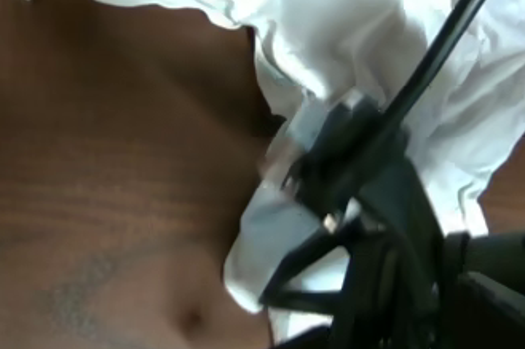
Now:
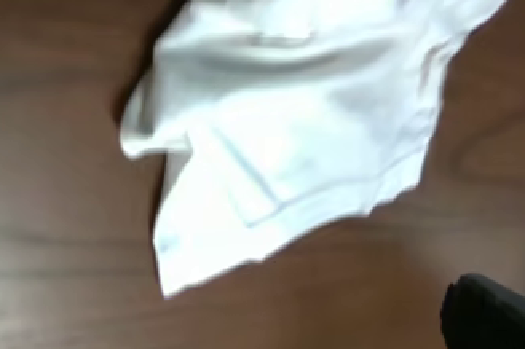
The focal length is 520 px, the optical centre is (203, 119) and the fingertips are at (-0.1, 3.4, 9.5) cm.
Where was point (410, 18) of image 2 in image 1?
[430, 163]
